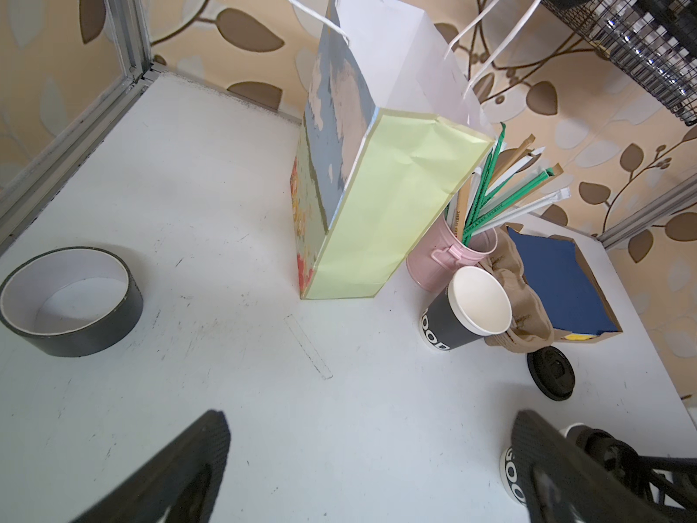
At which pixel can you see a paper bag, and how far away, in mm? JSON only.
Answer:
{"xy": [385, 204], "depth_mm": 263}

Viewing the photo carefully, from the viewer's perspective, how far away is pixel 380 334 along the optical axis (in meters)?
0.409

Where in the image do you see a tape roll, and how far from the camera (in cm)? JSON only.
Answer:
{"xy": [69, 301], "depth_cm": 31.8}

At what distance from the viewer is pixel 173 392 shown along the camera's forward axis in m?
0.306

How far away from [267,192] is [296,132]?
166mm

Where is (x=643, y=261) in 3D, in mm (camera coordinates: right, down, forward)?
(797, -1, 719)

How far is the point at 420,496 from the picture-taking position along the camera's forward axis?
12.70 inches

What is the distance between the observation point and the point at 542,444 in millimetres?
74

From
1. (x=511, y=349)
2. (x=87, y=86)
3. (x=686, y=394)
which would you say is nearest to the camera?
(x=511, y=349)

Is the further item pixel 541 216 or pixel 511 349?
pixel 541 216

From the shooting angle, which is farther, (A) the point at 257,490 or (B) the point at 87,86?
(B) the point at 87,86

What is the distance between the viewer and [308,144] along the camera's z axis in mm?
374

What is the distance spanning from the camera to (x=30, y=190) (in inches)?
15.67

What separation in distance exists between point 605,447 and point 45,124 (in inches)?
30.42

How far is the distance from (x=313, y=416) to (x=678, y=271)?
915 millimetres

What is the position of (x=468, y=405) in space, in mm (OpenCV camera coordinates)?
(169, 189, 395)

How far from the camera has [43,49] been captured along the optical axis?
40.3 cm

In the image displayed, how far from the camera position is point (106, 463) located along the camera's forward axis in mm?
267

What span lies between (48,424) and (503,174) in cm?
54.4
